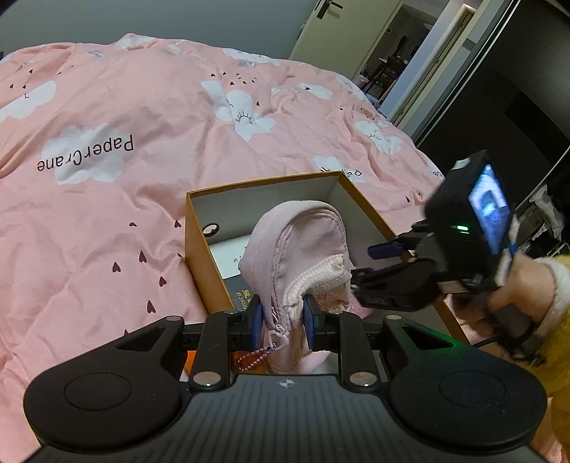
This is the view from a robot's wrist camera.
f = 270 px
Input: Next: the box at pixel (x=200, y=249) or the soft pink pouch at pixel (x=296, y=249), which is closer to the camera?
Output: the soft pink pouch
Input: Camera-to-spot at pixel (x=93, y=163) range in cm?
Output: approx. 28.8 cm
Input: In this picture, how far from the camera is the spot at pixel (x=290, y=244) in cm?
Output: approx. 13.3 cm
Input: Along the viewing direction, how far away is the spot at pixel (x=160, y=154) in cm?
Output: approx. 33.7 cm
